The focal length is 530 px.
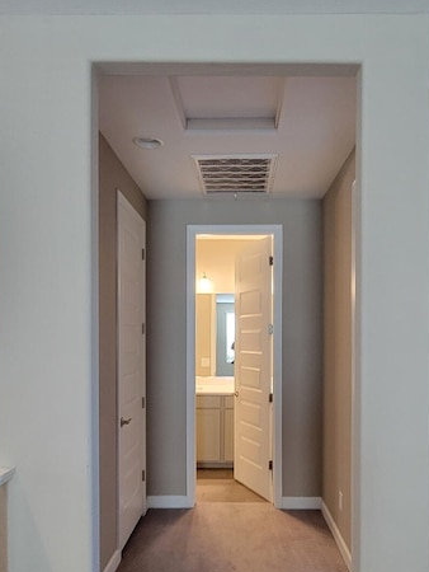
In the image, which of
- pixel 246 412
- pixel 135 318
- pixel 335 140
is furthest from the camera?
pixel 246 412

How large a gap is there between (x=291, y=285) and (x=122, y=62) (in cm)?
257

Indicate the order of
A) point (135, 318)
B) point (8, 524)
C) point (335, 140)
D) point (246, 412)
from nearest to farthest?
1. point (8, 524)
2. point (335, 140)
3. point (135, 318)
4. point (246, 412)

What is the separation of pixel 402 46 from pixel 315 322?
258cm

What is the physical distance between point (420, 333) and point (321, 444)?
252 cm

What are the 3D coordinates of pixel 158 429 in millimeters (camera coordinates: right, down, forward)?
(-443, 1146, 4147)

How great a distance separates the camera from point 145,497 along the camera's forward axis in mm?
3988

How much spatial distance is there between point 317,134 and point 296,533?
2552 millimetres

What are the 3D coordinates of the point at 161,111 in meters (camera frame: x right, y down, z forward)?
(-0.23, -0.79, 2.59)

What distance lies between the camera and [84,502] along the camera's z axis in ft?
5.71

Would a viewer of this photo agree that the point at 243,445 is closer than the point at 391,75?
No

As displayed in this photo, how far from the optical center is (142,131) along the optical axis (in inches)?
112

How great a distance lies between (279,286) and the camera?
4167 mm

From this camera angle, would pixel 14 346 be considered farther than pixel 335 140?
No

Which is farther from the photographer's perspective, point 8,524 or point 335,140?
point 335,140

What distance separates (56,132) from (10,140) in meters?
0.15

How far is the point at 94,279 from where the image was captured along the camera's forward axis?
1.87 meters

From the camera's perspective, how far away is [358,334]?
1761 millimetres

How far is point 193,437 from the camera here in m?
4.10

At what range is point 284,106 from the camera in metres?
2.45

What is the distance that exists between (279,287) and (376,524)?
2.63 metres

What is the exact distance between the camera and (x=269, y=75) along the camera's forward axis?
1942 mm

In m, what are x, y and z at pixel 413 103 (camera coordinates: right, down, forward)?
(0.66, -0.59, 1.79)
